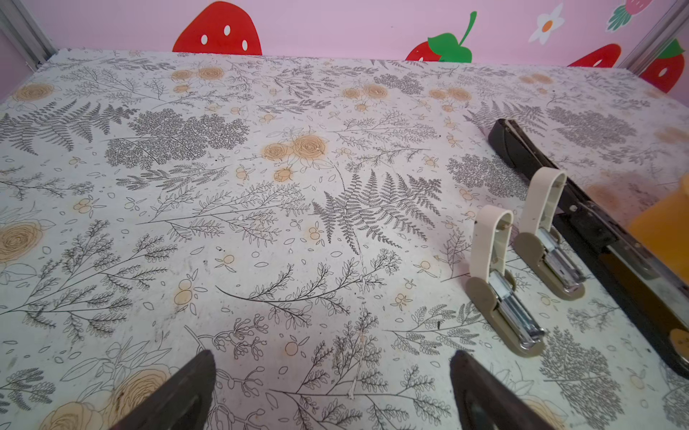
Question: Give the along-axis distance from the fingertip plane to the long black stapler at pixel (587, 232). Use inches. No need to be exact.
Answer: 6

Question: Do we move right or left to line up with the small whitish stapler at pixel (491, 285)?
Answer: right

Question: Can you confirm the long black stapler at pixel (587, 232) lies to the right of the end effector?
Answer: Yes

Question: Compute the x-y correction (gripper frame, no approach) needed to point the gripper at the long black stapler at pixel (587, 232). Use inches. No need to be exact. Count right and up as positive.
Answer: (10, -1)

